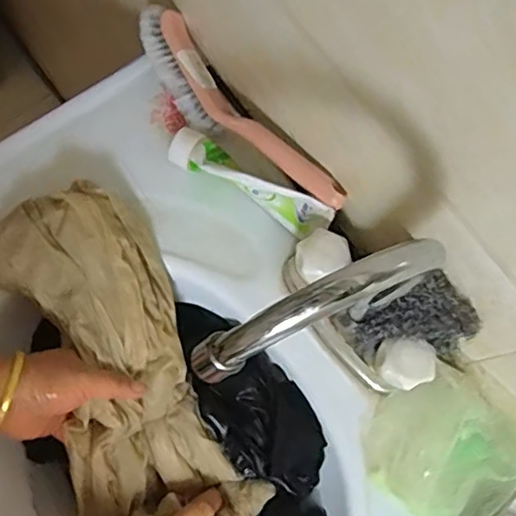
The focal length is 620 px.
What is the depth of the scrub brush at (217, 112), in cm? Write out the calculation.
Opposite edges: (148, 6), (339, 210)
Real span across the view ≈ 24.1 cm
Span in pixels = √((339 - 148)² + (210 - 6)²) = 279 px
Distance from the camera = focal length × real span / span in pixels = 620 × 24.1 / 279 = 53.6 cm
